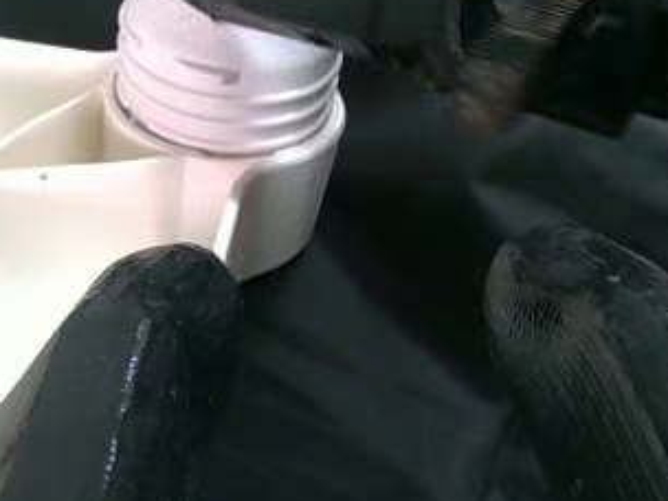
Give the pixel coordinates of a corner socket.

236,139

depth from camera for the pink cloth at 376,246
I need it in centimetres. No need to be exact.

No pink cloth in this image

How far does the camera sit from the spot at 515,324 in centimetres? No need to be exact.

9 centimeters

